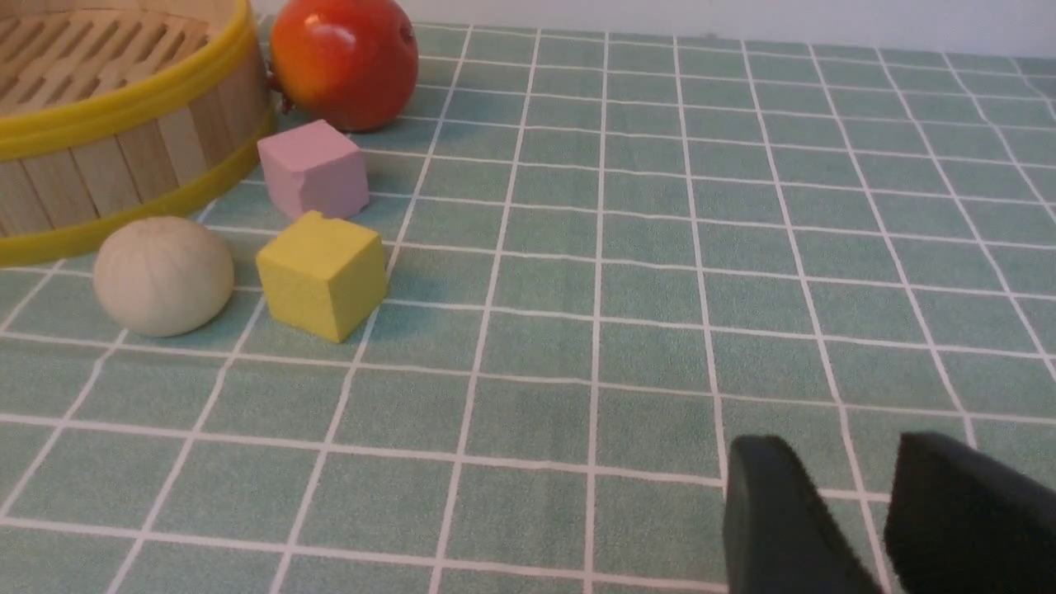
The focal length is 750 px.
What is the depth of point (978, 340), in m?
0.327
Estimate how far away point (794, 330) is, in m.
0.326
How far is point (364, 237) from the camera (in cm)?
30.3
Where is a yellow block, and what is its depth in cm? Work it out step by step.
Pixel: (322, 275)
Opposite edges: (261, 250), (383, 298)
Size in pixels = √((383 - 261)² + (298 - 250)²) = 131 px
True size ≈ 5.4 cm
Depth = focal length × true size / size in pixels = 750 × 5.4 / 131 = 30.9 cm
